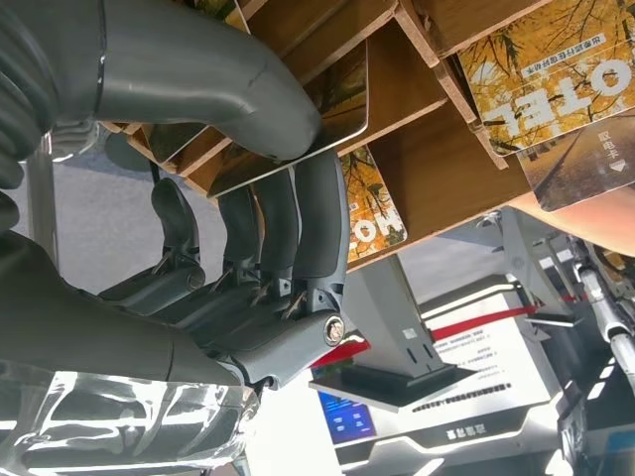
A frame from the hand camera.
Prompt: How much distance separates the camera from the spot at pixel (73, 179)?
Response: The spot at pixel (73, 179) sits about 57.4 inches away.

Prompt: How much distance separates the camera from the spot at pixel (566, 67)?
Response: The spot at pixel (566, 67) sits about 5.0 inches away.

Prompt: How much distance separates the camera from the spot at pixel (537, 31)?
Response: The spot at pixel (537, 31) sits about 5.0 inches away.

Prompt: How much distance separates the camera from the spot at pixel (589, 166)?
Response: The spot at pixel (589, 166) sits about 5.6 inches away.

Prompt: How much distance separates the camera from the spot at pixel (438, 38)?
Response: The spot at pixel (438, 38) sits about 5.0 inches away.

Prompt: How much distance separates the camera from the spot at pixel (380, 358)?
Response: The spot at pixel (380, 358) sits about 48.4 inches away.

